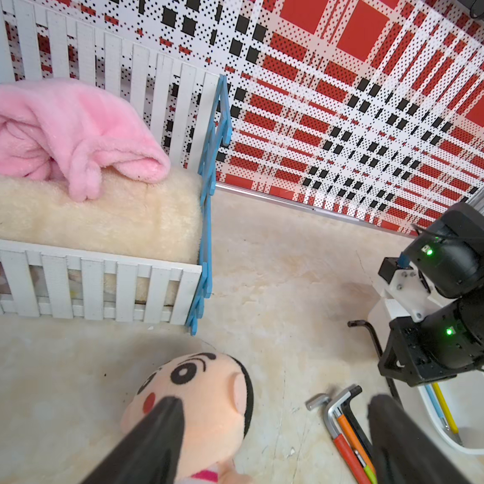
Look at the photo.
sideways offset of the fluffy pink blanket at pixel (38, 133) from fingertips - Left by 22.8 centimeters
Wrist image vertical direction from the gripper's centerline for the fluffy pink blanket at pixel (38, 133) - Up
tool tip to the fluffy pink blanket at pixel (38, 133) along axis - 23.3 centimeters
